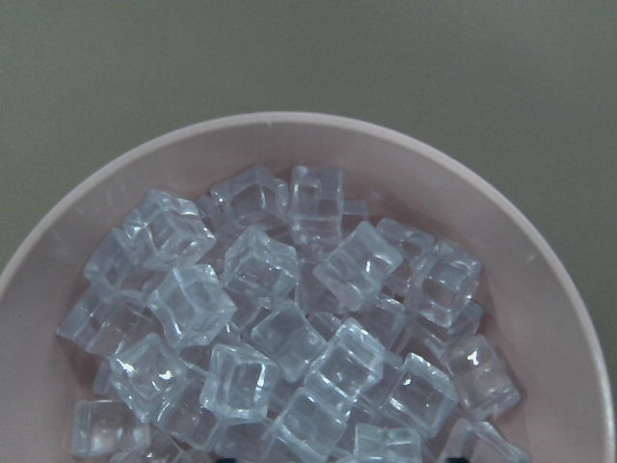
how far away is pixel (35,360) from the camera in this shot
6.1 inches
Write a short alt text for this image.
Clear cubes piled in a round, pale container, seen from above.
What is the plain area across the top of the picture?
A grey-green surface
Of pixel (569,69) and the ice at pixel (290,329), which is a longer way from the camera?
pixel (569,69)
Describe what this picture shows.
A round, pale pinkish container filled with many clear, ice-like cubes sits on a plain grey-green surface.
